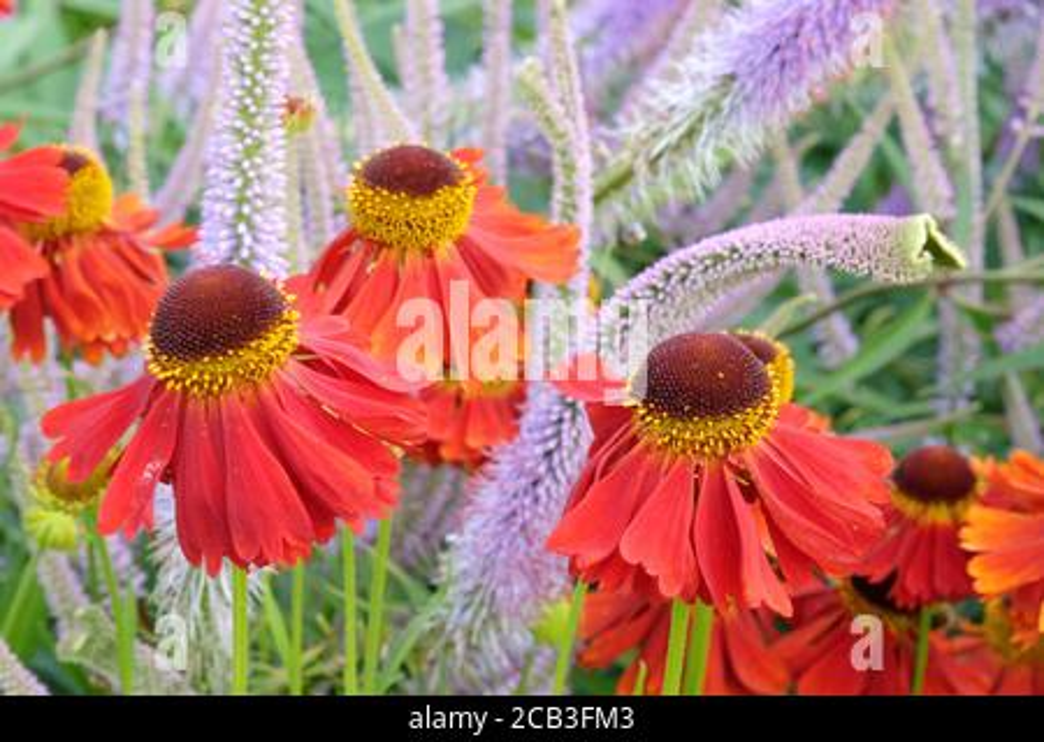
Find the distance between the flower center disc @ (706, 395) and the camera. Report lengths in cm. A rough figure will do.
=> Roughly 37 centimeters.
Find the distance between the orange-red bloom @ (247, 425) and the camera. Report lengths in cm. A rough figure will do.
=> Roughly 37 centimeters.
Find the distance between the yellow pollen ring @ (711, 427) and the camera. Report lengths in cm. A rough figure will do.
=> Roughly 38 centimeters.
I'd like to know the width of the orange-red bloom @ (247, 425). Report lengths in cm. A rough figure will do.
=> About 5 centimeters.
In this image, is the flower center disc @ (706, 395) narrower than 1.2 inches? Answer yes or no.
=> yes
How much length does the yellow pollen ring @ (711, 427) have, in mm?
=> Around 18 millimeters, longest side.
